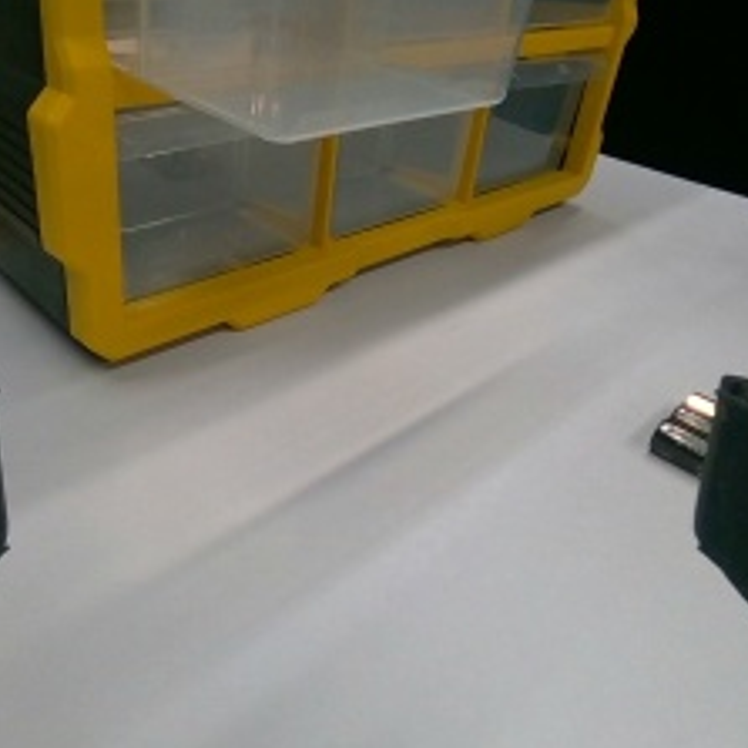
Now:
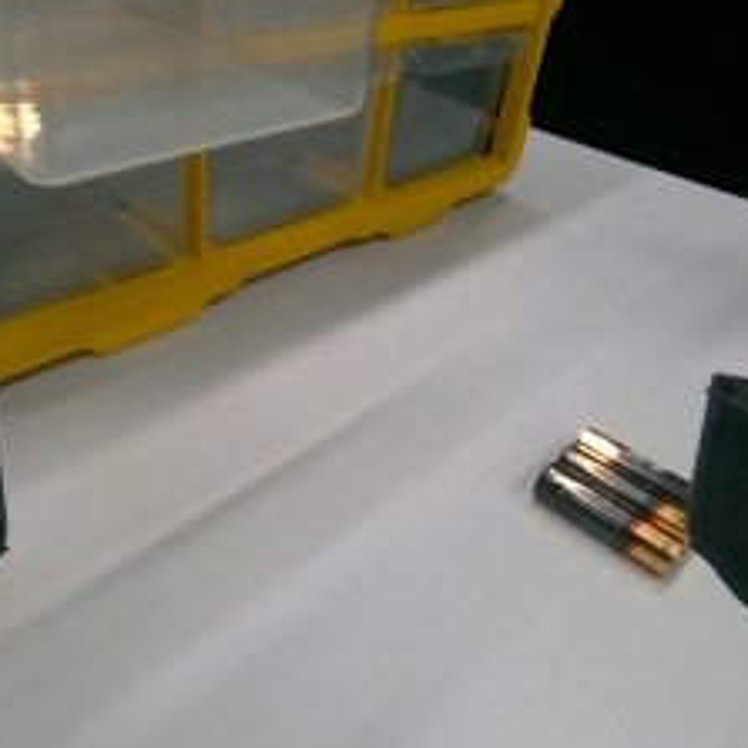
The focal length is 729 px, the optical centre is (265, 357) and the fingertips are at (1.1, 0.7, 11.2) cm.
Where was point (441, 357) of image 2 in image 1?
[543, 338]
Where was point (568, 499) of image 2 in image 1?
[687, 450]
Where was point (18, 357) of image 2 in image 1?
[173, 325]
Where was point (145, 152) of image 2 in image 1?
[337, 125]
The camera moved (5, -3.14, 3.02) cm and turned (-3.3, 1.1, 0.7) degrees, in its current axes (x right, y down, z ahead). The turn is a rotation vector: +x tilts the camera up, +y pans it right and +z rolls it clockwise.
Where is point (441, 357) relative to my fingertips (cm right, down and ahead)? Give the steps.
Match in image 1: (543, 338)
Lens distortion: small
Corrected for the turn = (543, 338) rotated by (3.3, -1.1, -0.7) degrees = (527, 293)
Disparity in x = 527 - 441 = 86 px
Pixels from centre = 527 - 265 = 262 px
Depth = (focal length · move right - pixels from centre · move ahead) / disparity = (729 · 5 - 262 · 3.02) / 86 = (3645 - 791.24) / 86 = 2853.76 / 86 = 33.2 cm
Right of the camera = (x - centre x) · depth / focal length = (441 - 265) · 33.2 / 729 = 8.0 cm
Down from the camera = (y - centre y) · depth / focal length = (357 - 357) · 33.2 / 729 = 0.0 cm
Offset = (right, down, depth) - fingertips = (8.0, 0.0, 33.2) - (1.1, 0.7, 11.2) = (6.9, -0.7, 22.0) cm
Between the fingers? no
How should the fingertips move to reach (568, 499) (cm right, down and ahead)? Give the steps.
Match in image 1: (687, 450)
Lens distortion: small
Corrected for the turn = (687, 450) rotated by (3.3, -1.1, -0.7) degrees = (667, 402)
Disparity in x = 667 - 568 = 99 px
Pixels from centre = 667 - 265 = 402 px
Depth = (focal length · move right - pixels from centre · move ahead) / disparity = (729 · 5 - 402 · 3.02) / 99 = (3645 - 1214.04) / 99 = 2430.96 / 99 = 24.6 cm
Right of the camera = (x - centre x) · depth / focal length = (568 - 265) · 24.6 / 729 = 10.2 cm
Down from the camera = (y - centre y) · depth / focal length = (499 - 357) · 24.6 / 729 = 4.8 cm
Offset = (right, down, depth) - fingertips = (10.2, 4.8, 24.6) - (1.1, 0.7, 11.2) = (9.1, 4.1, 13.4) cm
Between the fingers? no
